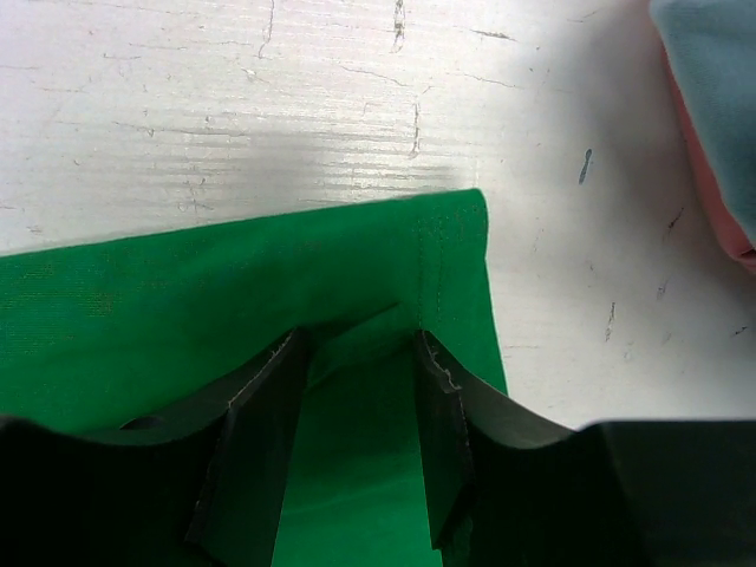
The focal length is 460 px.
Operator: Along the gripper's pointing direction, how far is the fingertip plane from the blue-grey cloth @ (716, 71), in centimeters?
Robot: 2.7cm
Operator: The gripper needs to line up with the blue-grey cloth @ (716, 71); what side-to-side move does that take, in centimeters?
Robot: Right by 8.5cm
